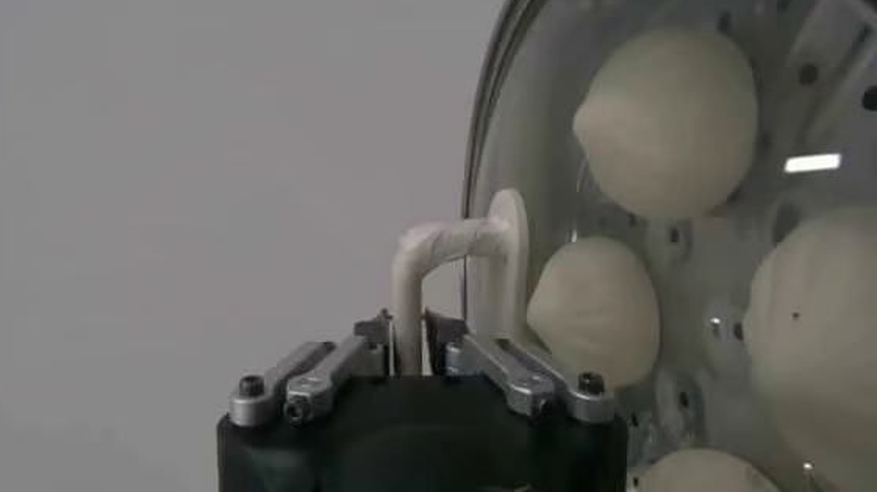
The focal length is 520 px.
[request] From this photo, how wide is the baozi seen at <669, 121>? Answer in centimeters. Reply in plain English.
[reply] The physical width of the baozi seen at <669, 121> comes out to 6.7 centimetres.
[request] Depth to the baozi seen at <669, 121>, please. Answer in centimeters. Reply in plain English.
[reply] The range from the camera to the baozi seen at <669, 121> is 19.8 centimetres.
